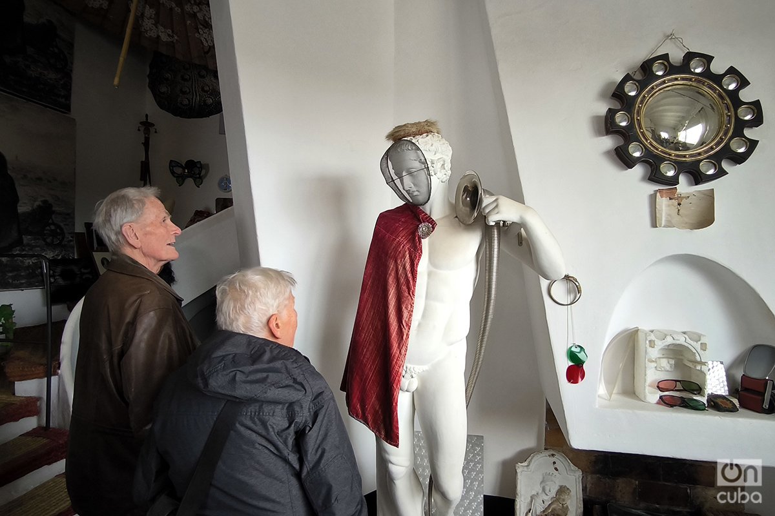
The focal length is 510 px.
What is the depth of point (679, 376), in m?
1.697
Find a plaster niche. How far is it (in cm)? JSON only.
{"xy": [668, 360], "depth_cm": 169.8}
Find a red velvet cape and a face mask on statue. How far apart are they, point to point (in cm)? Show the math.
Red velvet cape: pixel (385, 320), depth ≈ 149.2 cm
Face mask on statue: pixel (407, 173), depth ≈ 145.4 cm
Offset in the image plane ≈ 42.9 cm
Depth offset = 149.2 - 145.4 = 3.8 cm
Total distance = √(offset in the image plane² + depth offset²) = √(42.9² + 3.8²) = 43.1 cm
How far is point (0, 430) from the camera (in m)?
2.213
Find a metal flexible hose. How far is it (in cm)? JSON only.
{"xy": [489, 304], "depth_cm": 146.5}
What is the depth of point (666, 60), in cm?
155.5
